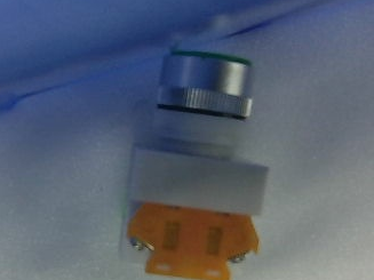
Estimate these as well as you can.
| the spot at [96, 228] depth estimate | 19.9 centimetres |
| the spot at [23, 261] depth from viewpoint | 19.7 centimetres |
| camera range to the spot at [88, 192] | 19.7 centimetres |
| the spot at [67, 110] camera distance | 19.2 centimetres |
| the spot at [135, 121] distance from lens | 19.6 centimetres |
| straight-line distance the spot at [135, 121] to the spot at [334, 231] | 8.9 centimetres |
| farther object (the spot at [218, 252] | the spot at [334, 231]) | the spot at [334, 231] |
